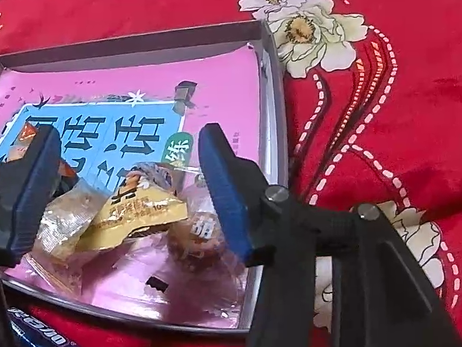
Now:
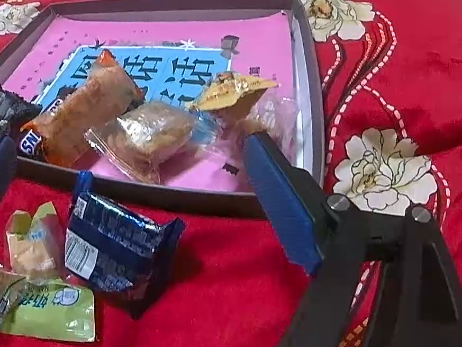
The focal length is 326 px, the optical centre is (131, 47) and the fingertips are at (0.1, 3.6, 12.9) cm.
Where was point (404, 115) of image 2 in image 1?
[407, 181]
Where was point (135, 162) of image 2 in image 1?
[53, 266]
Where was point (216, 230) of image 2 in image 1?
out of view
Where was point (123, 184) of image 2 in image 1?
[32, 296]
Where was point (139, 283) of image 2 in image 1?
out of view
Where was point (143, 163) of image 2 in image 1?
[61, 267]
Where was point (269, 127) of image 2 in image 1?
[205, 235]
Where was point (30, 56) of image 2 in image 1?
out of view
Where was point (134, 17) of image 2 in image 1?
[82, 65]
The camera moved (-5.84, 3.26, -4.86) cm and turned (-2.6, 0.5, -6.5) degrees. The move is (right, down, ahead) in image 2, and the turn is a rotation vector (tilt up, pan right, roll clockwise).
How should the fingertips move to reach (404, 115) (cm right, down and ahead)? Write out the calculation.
In image 1: (407, 181)
Lens distortion: too large to triangulate
Depth ~ 16.7 cm
Right of the camera ~ 19.4 cm
Down from the camera ~ 4.8 cm
Offset = (right, down, depth) - fingertips = (19.4, 4.8, 16.7) - (0.1, 3.6, 12.9) = (19.3, 1.2, 3.8) cm
Between the fingers? no
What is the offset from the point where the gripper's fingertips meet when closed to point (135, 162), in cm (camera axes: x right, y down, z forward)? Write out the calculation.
In image 1: (53, 266)
Lens distortion: too large to triangulate
Depth ~ 19.5 cm
Right of the camera ~ 0.2 cm
Down from the camera ~ 7.2 cm
Offset = (right, down, depth) - fingertips = (0.2, 7.2, 19.5) - (0.1, 3.6, 12.9) = (0.1, 3.6, 6.6) cm
Between the fingers? no
